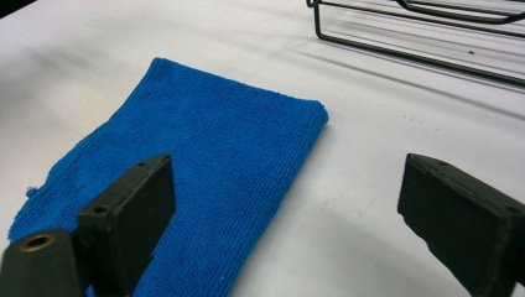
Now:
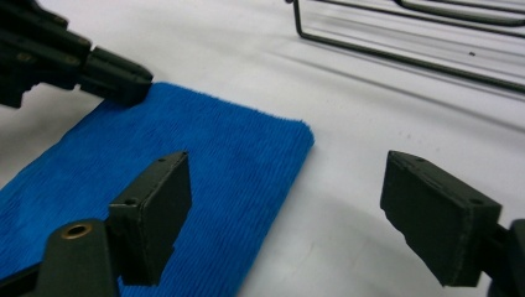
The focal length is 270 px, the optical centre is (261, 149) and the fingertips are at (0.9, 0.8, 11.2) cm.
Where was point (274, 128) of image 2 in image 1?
[293, 106]
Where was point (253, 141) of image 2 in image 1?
[276, 118]
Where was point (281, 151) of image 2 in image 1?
[299, 126]
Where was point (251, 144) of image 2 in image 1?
[275, 120]
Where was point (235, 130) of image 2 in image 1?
[261, 109]
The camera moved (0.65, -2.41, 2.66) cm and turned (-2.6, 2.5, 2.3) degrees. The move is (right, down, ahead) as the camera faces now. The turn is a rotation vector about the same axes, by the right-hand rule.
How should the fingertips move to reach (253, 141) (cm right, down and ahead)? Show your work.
In image 1: (276, 118)
Lens distortion: small
With the camera's turn undone = (276, 118) rotated by (2.6, -2.5, -2.3) degrees = (263, 105)
Parallax in y = 105 − 141 = -36 px
Pixels from centre = 105 − 149 = -44 px
Depth = (focal length × move down − pixels from centre × move ahead) / parallax = (270 × (-2.41) − (-44) × 2.66) / (-36) = (-650.7 − (-117.04)) / (-36) = -533.66 / (-36) = 14.8 cm
Right of the camera = (x − centre x) × depth / focal length = (253 − 261) × 14.8 / 270 = -0.4 cm
Down from the camera = (y − centre y) × depth / focal length = (141 − 149) × 14.8 / 270 = -0.4 cm
From the fingertips = (right, down, depth) − fingertips = (-0.4, -0.4, 14.8) − (0.9, 0.8, 11.2) = (-1.3, -1.2, 3.6) cm
Between the fingers? no
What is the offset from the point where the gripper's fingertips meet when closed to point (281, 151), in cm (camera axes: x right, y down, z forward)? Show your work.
In image 1: (299, 126)
Lens distortion: small
With the camera's turn undone = (299, 126) rotated by (2.6, -2.5, -2.3) degrees = (286, 112)
Parallax in y = 112 − 151 = -39 px
Pixels from centre = 112 − 149 = -37 px
Depth = (focal length × move down − pixels from centre × move ahead) / parallax = (270 × (-2.41) − (-37) × 2.66) / (-39) = (-650.7 − (-98.42)) / (-39) = -552.28 / (-39) = 14.2 cm
Right of the camera = (x − centre x) × depth / focal length = (281 − 261) × 14.2 / 270 = 1.1 cm
Down from the camera = (y − centre y) × depth / focal length = (151 − 149) × 14.2 / 270 = 0.1 cm
From the fingertips = (right, down, depth) − fingertips = (1.1, 0.1, 14.2) − (0.9, 0.8, 11.2) = (0.2, -0.7, 3.0) cm
Between the fingers? no
